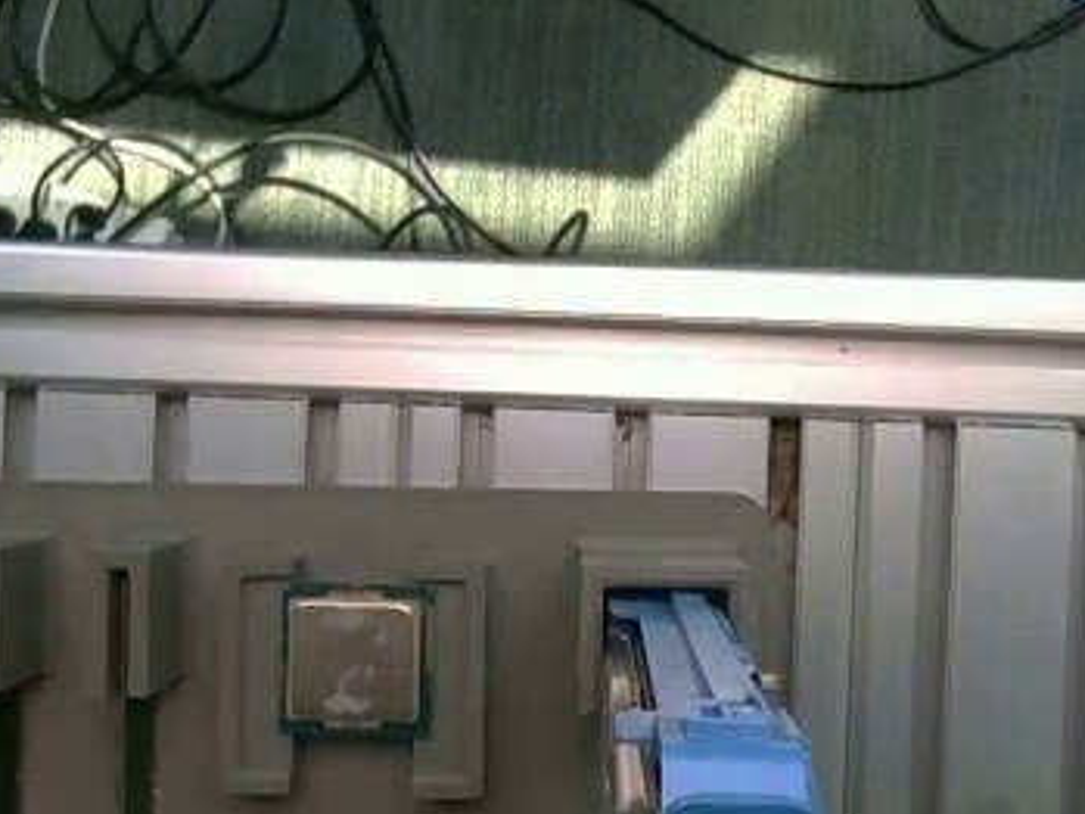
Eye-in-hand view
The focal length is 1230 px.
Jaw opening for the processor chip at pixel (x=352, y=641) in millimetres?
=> 34 millimetres.
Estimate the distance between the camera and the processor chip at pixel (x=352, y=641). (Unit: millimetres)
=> 297 millimetres.
